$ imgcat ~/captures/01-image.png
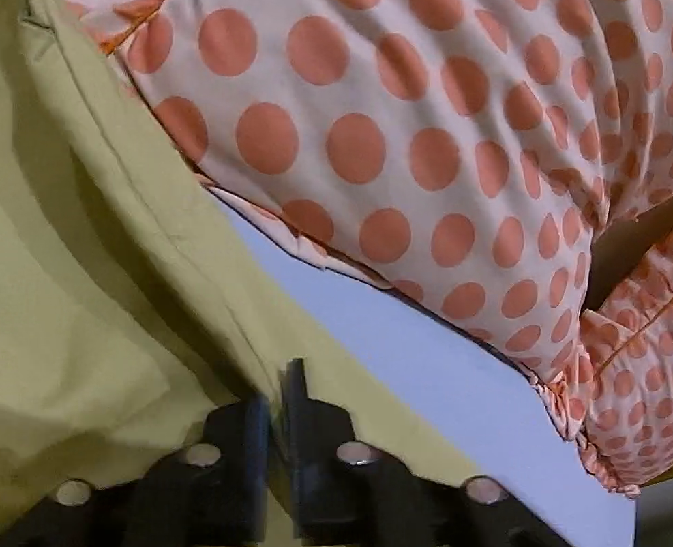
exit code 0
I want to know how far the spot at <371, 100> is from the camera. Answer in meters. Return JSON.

{"value_m": 0.171}

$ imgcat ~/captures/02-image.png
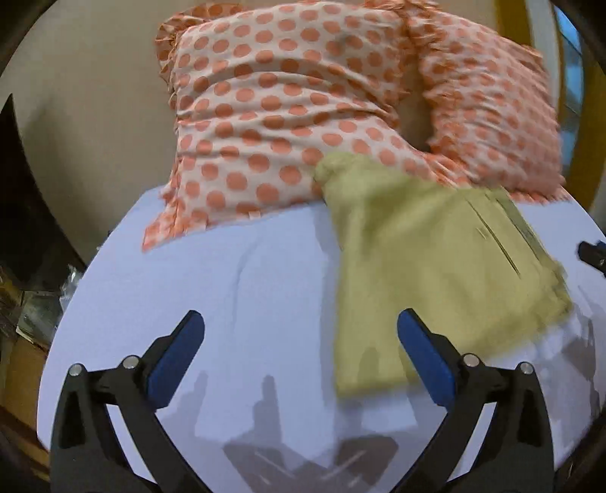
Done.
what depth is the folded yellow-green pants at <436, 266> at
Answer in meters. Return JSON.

{"value_m": 0.186}

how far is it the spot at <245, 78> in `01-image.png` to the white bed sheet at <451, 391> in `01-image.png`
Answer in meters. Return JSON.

{"value_m": 0.203}

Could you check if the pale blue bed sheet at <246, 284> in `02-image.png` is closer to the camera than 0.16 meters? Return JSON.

{"value": false}

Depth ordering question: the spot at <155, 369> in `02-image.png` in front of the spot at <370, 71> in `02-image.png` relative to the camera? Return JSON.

{"value": true}

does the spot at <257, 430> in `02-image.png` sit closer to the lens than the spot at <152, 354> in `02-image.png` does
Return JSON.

{"value": false}

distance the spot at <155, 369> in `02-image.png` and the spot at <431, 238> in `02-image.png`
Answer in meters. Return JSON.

{"value_m": 0.241}

